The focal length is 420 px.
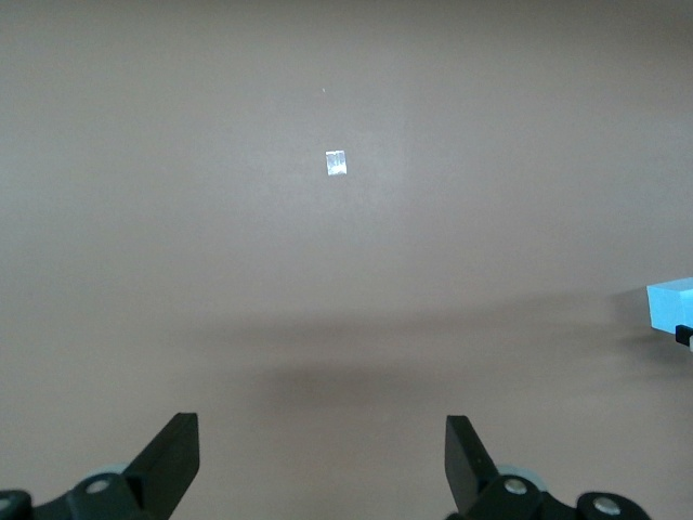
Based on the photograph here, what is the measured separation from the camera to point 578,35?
52.4 centimetres

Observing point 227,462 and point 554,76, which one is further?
point 227,462

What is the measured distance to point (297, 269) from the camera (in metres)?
0.550

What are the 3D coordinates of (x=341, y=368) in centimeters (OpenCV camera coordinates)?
(-1.1, 14.0, 56.6)

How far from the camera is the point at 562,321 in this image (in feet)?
1.859

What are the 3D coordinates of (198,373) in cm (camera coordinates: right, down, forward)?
(-20.3, 14.6, 56.2)

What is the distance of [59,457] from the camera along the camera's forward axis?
0.571 metres

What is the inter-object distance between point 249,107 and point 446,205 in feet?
0.916

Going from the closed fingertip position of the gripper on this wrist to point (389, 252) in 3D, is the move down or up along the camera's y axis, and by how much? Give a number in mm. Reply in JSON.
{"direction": "up", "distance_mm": 78}

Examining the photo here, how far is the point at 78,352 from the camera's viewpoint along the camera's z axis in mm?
556

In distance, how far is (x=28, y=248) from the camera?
53.8cm

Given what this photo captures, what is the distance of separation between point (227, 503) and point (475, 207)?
0.531 meters

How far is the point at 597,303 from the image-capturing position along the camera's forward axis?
1.854ft

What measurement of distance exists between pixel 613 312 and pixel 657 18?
14.85 inches

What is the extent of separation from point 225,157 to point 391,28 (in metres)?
0.262

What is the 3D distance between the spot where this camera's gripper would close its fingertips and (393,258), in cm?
39.9

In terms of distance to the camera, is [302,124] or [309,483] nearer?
[302,124]

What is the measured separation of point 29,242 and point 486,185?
1.954 feet

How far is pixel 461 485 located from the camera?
0.127m

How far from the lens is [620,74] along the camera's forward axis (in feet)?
1.743

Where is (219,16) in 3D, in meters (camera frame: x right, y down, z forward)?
(-0.160, -0.304, 0.511)

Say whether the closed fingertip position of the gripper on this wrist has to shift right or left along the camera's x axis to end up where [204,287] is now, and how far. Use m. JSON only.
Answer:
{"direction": "left", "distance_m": 0.181}

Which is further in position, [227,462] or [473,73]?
[227,462]

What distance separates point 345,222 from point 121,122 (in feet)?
1.012

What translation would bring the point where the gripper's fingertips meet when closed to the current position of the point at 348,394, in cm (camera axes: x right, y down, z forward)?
(0.8, 11.5, 40.7)
